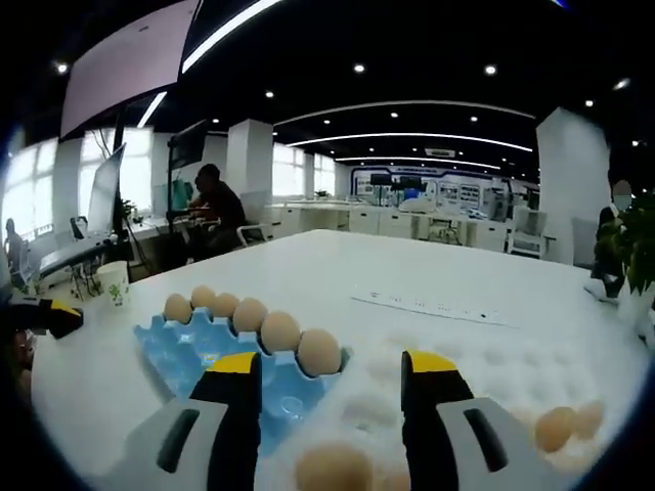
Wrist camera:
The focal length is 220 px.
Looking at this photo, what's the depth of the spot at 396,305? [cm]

Approximately 34.4cm.

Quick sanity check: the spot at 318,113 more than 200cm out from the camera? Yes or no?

Yes.

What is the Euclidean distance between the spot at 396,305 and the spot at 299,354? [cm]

Approximately 21.5cm.

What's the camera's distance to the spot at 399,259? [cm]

Approximately 60.8cm.

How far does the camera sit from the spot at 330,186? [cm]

Approximately 610.6cm.

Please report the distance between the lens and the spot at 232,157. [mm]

Approximately 3771mm.

